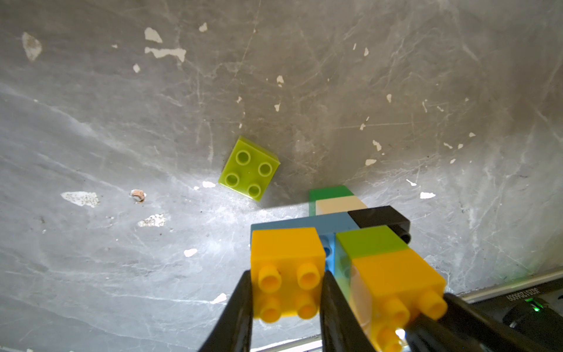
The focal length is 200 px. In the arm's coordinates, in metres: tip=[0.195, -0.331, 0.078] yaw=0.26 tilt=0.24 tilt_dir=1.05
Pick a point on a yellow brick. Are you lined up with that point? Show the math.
Yellow brick: at (288, 255)
Where the gripper would land: (283, 283)
Error right in the picture ≈ 0.002 m
Error up in the picture ≈ 0.019 m
Picture right, in the arm's axes = (cos(yaw), sin(yaw)) = (cos(0.26), sin(0.26)) = (0.966, 0.257)
Picture up, in the arm's axes = (-sin(yaw), cos(yaw)) = (-0.257, 0.966)
Move = error right * picture right + error up * picture up = 0.002 * (0.966, 0.257) + 0.019 * (-0.257, 0.966) = (-0.003, 0.019) m
Target = tip + move = (0.195, -0.331) + (-0.003, 0.019) = (0.192, -0.312) m
Distance to move = sqrt((-0.003)^2 + 0.019^2) = 0.019 m
Lined up (within 0.02 m)? 0.019 < 0.02, so yes
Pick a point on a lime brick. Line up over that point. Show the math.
Lime brick: at (253, 164)
Where the gripper would land: (283, 283)
Error right in the picture ≈ -0.010 m
Error up in the picture ≈ 0.043 m
Picture right, in the arm's axes = (cos(yaw), sin(yaw)) = (cos(0.26), sin(0.26)) = (0.966, 0.257)
Picture up, in the arm's axes = (-sin(yaw), cos(yaw)) = (-0.257, 0.966)
Move = error right * picture right + error up * picture up = -0.010 * (0.966, 0.257) + 0.043 * (-0.257, 0.966) = (-0.021, 0.039) m
Target = tip + move = (0.195, -0.331) + (-0.021, 0.039) = (0.174, -0.292) m
Distance to move = sqrt((-0.021)^2 + 0.039^2) = 0.044 m
Lined up before moving (within 0.02 m)? 0.044 >= 0.02, so no
